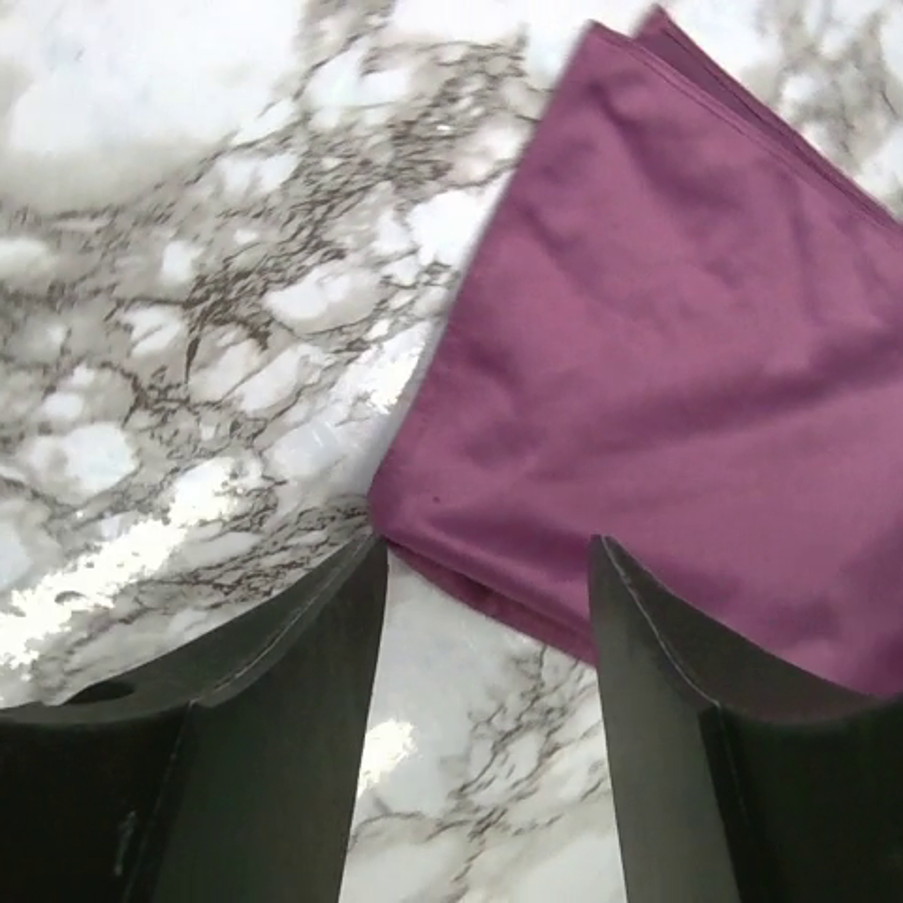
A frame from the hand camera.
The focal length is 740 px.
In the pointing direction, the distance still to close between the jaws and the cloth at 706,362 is 14.8 centimeters.
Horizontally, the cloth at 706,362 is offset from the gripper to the right.
